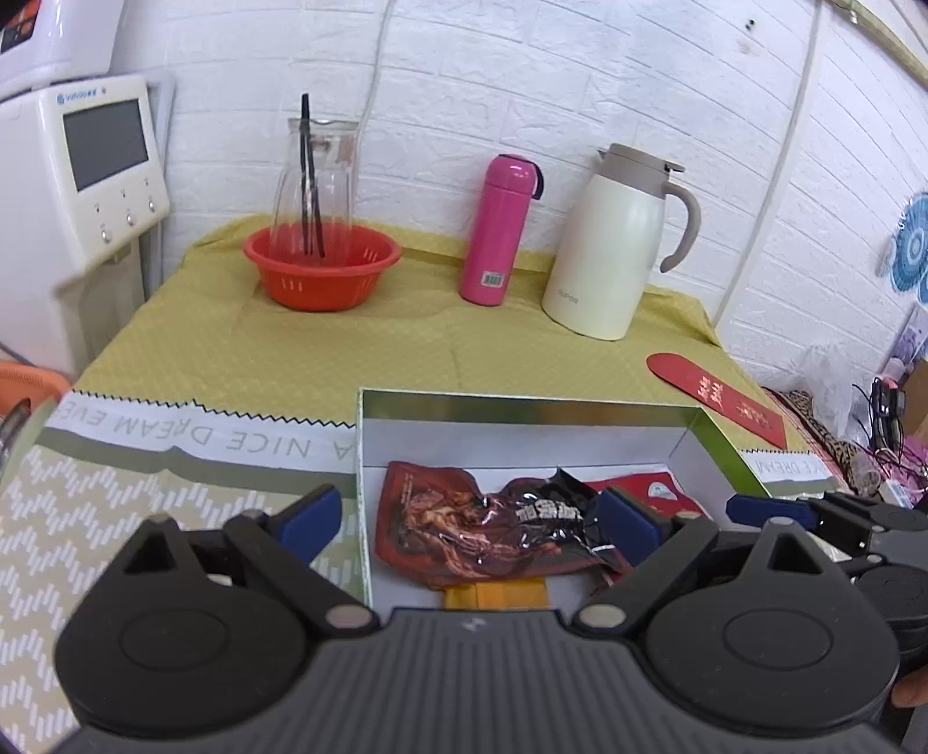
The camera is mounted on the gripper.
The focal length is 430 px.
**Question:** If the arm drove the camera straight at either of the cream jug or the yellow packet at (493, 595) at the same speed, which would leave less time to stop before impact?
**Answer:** The yellow packet.

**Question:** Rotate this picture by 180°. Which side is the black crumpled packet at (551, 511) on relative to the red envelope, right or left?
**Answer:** Right.

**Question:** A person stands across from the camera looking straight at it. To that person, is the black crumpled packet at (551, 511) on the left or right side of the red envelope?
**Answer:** Right.

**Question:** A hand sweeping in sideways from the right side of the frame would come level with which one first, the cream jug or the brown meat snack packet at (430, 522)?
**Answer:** The cream jug.

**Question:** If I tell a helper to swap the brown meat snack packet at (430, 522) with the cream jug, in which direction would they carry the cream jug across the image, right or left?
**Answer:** Left.

